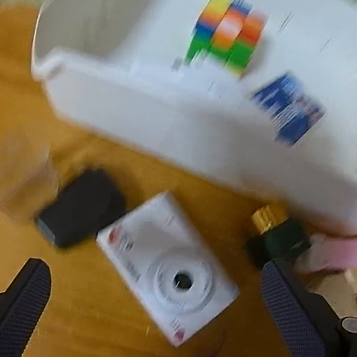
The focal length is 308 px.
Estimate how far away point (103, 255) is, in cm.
20.6
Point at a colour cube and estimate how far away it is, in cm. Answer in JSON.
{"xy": [227, 33], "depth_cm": 22.3}
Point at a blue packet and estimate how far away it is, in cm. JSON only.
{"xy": [290, 108], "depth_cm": 23.6}
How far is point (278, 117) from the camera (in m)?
0.229
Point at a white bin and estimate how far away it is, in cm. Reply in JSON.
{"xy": [232, 156], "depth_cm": 17.8}
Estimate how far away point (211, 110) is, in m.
0.145
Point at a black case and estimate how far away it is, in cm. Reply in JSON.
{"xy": [82, 208], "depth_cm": 18.8}
